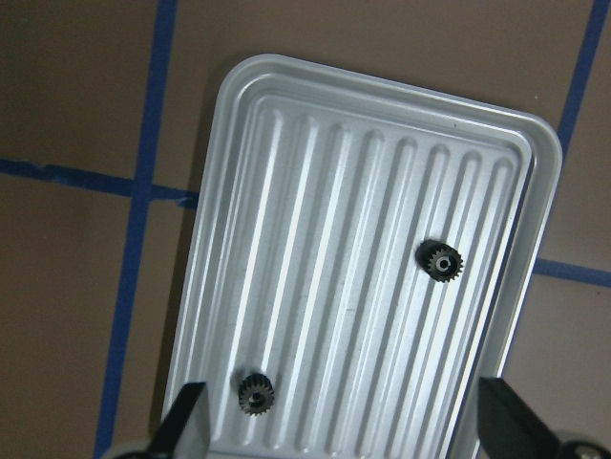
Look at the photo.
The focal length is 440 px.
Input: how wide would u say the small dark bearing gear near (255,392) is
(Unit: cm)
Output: 2.1
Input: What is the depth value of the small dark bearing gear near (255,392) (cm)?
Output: 26.2
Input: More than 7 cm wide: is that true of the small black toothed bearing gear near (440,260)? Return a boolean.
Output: false
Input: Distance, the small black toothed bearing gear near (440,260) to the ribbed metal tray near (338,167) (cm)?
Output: 8.1
